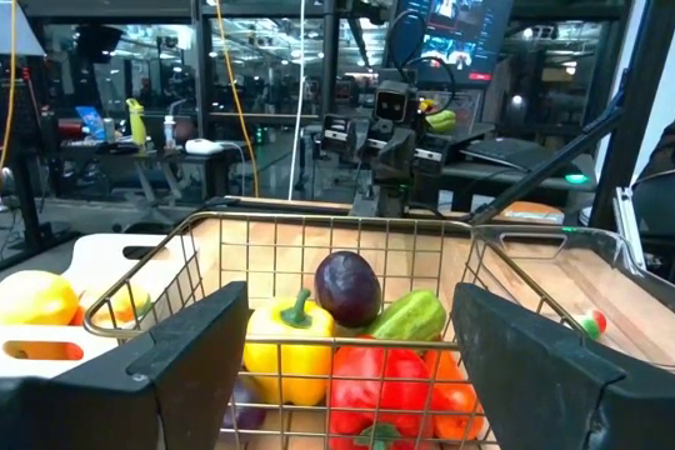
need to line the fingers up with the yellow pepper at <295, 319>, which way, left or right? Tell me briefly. Left!
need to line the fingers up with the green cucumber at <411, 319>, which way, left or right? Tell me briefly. Right!
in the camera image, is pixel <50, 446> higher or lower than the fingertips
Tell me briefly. In the camera image, pixel <50, 446> appears lower than the fingertips.
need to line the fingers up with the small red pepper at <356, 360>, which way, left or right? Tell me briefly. Right!
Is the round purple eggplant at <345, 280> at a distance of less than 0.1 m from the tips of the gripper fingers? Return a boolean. false
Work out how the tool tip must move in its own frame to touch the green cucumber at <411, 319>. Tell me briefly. It's 0.073 m right, 0.141 m down and 0.213 m forward.
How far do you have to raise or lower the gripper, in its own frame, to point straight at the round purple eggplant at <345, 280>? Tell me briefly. It's 0.101 m down in the gripper's frame.
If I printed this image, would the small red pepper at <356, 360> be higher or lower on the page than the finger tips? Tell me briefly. The small red pepper at <356, 360> is lower in the image.
